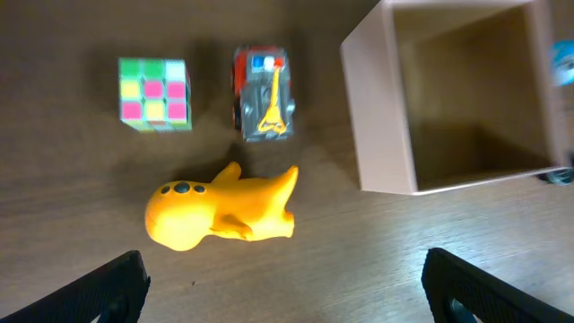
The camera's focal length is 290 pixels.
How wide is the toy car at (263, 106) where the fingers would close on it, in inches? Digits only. 2.2
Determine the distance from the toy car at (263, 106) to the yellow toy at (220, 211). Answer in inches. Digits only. 4.1
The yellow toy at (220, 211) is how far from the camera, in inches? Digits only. 10.3
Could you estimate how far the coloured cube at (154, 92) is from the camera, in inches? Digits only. 10.4
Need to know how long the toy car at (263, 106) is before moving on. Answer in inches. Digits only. 3.5
